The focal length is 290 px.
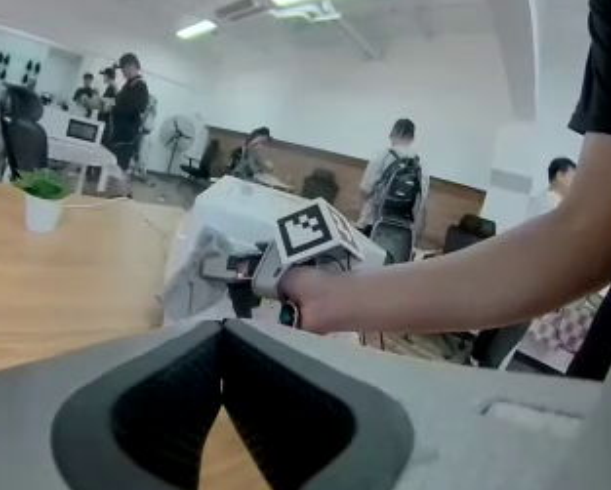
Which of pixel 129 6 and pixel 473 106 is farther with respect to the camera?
pixel 129 6

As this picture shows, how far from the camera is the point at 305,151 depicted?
169.99 inches

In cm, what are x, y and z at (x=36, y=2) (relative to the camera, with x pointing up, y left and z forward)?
(403.7, 447.7, 257.0)

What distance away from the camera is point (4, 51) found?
2.945 m

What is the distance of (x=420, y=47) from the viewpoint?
10.612 ft

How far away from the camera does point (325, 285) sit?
0.317m

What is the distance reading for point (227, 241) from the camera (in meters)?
0.415

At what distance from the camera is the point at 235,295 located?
384 mm

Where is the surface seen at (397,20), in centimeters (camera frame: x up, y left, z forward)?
(263.4, -129.5, 304.5)

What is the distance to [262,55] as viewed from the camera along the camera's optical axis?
4609mm

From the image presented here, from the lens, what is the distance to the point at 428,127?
3320mm

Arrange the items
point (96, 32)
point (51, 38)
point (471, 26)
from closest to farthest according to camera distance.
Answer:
point (471, 26) → point (51, 38) → point (96, 32)

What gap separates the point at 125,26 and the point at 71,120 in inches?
157.19

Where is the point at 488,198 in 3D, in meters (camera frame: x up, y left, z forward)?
(0.383, -1.838, 2.877)

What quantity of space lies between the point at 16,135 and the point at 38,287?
3.779 ft

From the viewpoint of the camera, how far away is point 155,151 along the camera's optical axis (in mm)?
5270

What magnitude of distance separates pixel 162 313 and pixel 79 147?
82.39 inches

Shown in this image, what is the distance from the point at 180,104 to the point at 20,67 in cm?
354.0

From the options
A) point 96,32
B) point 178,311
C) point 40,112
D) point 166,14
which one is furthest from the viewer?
point 166,14

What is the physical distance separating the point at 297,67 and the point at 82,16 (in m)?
4.186

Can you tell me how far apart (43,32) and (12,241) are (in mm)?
5815

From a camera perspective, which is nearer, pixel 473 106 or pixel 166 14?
pixel 473 106

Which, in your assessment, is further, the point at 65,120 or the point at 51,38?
the point at 51,38
